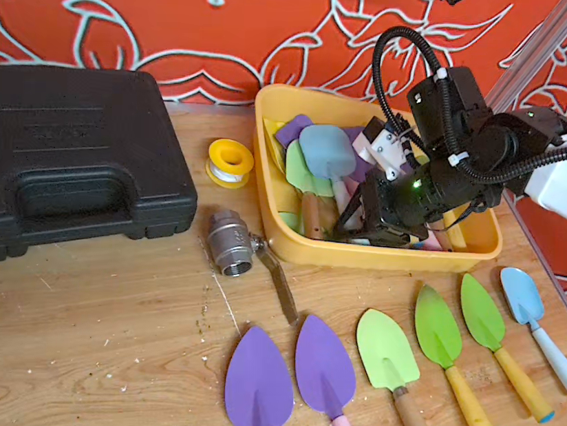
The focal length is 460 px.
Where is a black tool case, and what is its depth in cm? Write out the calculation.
Location: (45, 150)
Opposite edges: (40, 66), (60, 241)
Span in pixels = √((60 - 40)² + (241 - 66)²) = 176 px
True span ≈ 18.7 cm
Depth = focal length × true span / span in pixels = 460 × 18.7 / 176 = 48.9 cm
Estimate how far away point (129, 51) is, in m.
0.57
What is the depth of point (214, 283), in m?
0.53
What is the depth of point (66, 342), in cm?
43.3
